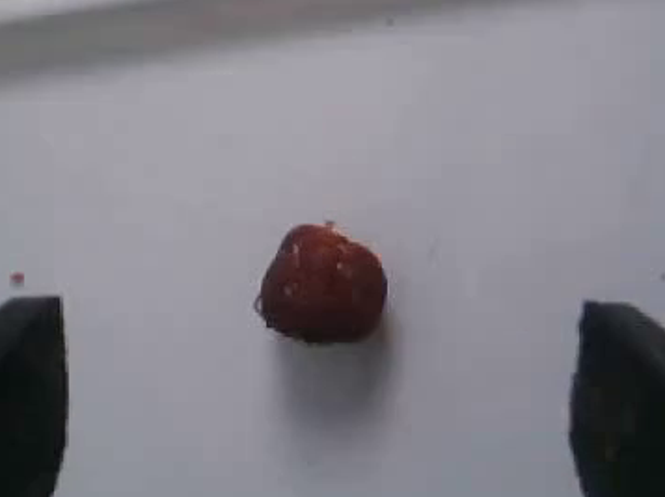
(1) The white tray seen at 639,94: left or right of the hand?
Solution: right
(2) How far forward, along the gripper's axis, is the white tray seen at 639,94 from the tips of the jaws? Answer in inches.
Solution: approximately 3.3 in
